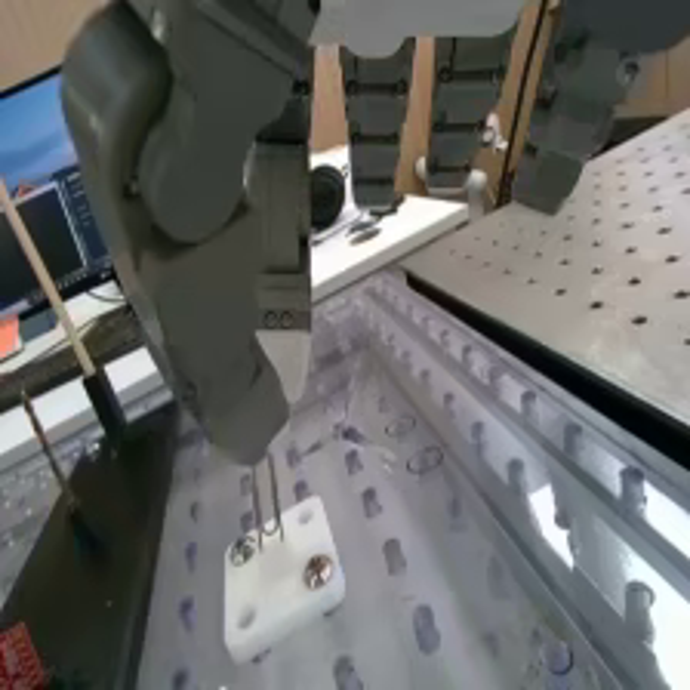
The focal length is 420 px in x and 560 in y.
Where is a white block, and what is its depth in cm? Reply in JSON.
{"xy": [284, 599], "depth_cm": 13.3}
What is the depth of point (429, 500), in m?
0.15
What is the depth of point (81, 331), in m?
0.98
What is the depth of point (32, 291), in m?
0.89
